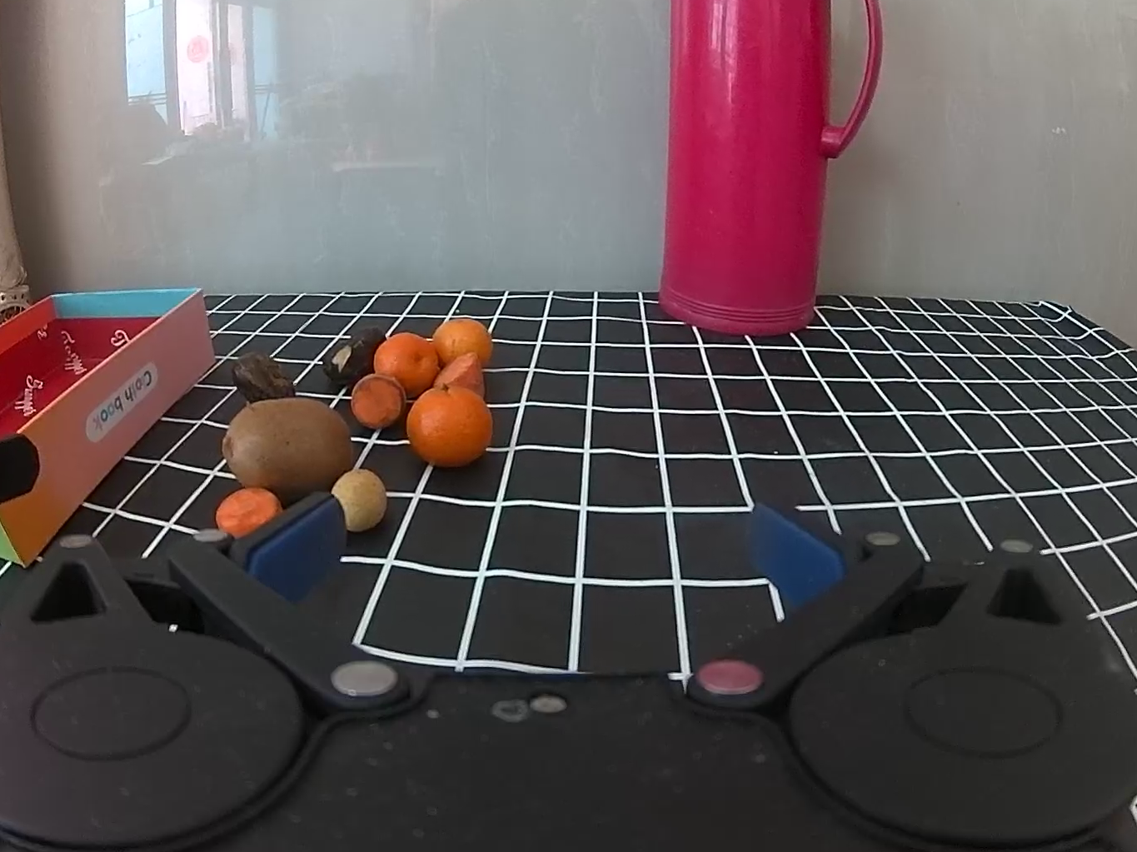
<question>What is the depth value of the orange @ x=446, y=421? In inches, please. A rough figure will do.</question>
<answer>12 in.</answer>
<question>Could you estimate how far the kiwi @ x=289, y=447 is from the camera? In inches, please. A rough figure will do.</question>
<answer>10 in.</answer>
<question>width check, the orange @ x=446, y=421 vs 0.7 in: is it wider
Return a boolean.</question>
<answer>True</answer>
